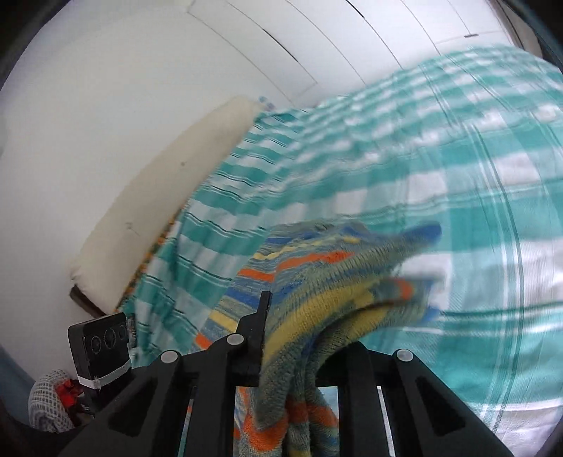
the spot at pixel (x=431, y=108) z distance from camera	41.7 cm
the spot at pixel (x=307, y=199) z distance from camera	57.9 cm
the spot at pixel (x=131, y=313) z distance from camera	70.6 cm
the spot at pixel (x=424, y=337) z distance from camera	18.3 cm
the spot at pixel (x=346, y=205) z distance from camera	44.1 cm
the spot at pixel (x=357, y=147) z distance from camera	58.8 cm
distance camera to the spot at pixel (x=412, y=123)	45.0 cm
